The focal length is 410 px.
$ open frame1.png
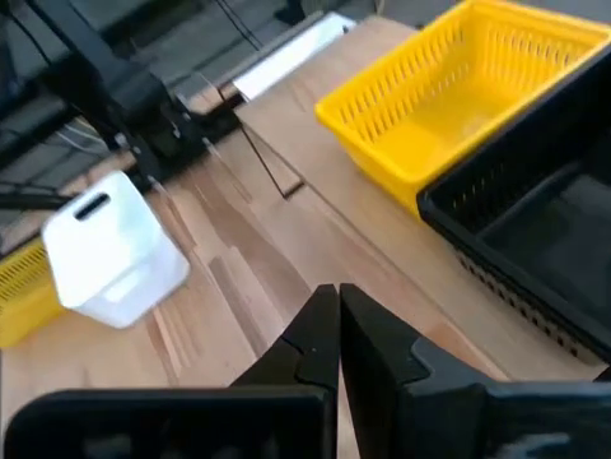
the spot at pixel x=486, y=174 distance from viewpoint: 22.1 cm
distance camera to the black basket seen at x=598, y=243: 21.4 cm
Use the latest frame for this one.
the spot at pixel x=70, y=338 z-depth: 54.4 cm
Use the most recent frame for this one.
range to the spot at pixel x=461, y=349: 36.9 cm
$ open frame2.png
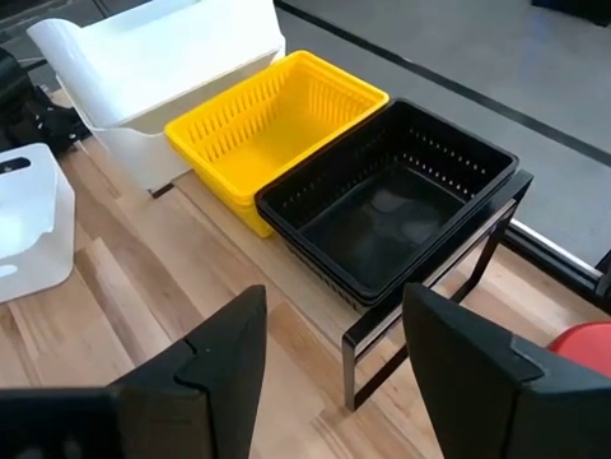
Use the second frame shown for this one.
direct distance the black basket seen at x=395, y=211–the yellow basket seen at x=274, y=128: 15.0 cm
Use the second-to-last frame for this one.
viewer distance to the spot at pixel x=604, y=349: 14.8 cm
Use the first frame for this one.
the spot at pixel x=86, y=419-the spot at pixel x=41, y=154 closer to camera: the spot at pixel x=86, y=419
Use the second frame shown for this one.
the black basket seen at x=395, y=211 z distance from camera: 33.1 cm
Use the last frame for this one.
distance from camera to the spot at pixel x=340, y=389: 41.6 cm
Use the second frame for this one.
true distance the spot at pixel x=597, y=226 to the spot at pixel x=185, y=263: 157.7 cm
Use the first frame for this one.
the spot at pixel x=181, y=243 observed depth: 58.4 cm
